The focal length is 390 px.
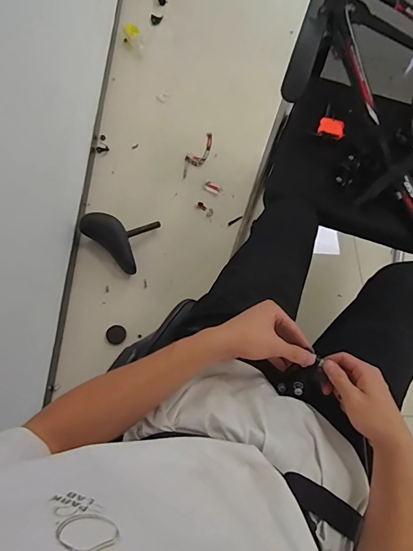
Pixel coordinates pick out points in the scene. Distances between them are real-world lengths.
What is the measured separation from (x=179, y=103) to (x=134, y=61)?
0.28 metres

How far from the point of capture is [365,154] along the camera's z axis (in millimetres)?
852

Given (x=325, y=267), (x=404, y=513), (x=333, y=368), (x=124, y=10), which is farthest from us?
(x=124, y=10)

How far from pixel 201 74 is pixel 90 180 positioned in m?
0.75

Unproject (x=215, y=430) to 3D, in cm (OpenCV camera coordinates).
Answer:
(1.0, 17.3, 42.6)

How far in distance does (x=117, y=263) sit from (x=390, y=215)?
75.3 cm

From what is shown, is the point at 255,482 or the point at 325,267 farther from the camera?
the point at 325,267

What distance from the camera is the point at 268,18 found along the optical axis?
1750 mm

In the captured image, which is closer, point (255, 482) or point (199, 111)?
point (255, 482)

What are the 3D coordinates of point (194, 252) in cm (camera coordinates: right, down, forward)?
(-4.0, -7.5, 124.9)

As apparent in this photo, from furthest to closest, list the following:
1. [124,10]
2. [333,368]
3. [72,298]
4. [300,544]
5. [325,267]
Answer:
[124,10] → [325,267] → [72,298] → [333,368] → [300,544]

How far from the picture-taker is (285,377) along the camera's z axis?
525mm

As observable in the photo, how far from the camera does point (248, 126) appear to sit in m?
1.49

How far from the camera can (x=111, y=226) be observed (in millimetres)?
1176

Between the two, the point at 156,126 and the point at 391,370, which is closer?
the point at 391,370

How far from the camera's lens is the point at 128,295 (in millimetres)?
1183

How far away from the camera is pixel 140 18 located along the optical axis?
1.74 meters

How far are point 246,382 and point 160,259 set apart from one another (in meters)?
0.77

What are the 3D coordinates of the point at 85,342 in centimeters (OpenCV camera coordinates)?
(-34.6, 19.0, 110.4)

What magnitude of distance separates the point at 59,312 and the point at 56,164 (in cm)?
40.2

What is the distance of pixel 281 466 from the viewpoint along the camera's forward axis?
1.347 ft

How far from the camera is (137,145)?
4.694ft

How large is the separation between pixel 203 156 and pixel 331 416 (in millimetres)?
1112
